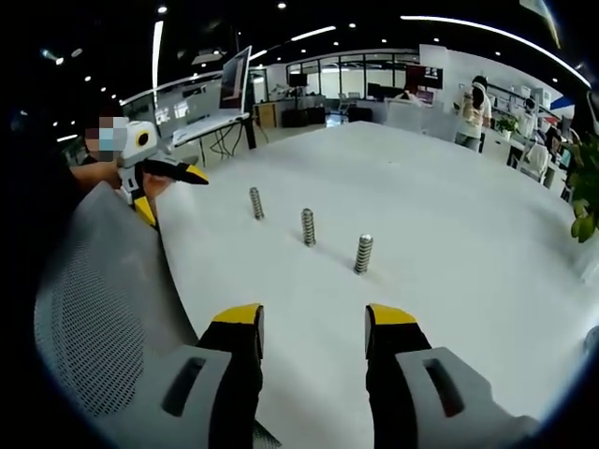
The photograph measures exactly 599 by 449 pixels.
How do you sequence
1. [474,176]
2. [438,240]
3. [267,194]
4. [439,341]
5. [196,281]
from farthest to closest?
[474,176] > [267,194] > [438,240] > [196,281] > [439,341]

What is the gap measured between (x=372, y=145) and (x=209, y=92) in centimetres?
555.8

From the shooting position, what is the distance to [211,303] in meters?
0.216

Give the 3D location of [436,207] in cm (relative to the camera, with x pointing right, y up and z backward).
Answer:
(26.6, 3.0, -34.9)

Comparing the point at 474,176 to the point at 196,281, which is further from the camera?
the point at 474,176

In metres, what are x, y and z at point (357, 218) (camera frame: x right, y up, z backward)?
(0.085, 0.006, -0.336)

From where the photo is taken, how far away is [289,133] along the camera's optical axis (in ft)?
13.410

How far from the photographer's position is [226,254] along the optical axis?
0.286 m

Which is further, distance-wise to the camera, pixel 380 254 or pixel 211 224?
pixel 211 224

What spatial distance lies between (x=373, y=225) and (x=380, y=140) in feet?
1.970

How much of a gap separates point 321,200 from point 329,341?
270 mm

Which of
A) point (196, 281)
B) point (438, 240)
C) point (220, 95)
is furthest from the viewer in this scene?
point (220, 95)

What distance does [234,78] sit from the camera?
1.833 ft

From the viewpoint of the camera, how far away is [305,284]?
0.777 feet

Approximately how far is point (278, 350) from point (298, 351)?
20mm

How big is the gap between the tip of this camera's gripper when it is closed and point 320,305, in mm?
94

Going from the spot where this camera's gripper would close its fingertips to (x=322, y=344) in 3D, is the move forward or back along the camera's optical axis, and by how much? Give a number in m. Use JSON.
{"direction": "forward", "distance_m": 0.048}

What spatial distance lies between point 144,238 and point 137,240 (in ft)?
0.074

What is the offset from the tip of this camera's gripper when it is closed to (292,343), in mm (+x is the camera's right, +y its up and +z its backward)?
(-20, -64, -51)

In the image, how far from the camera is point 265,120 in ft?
15.566

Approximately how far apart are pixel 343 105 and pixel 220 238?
18.466 ft

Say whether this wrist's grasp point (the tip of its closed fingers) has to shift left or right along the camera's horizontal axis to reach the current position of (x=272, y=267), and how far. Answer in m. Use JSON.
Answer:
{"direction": "left", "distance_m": 0.051}

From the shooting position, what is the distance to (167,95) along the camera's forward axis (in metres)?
3.601

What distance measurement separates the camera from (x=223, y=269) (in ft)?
0.860

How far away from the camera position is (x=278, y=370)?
0.499 feet

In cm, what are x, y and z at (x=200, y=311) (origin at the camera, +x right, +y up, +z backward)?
(-13.5, -11.4, -20.6)

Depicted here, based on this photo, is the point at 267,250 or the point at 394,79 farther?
the point at 394,79
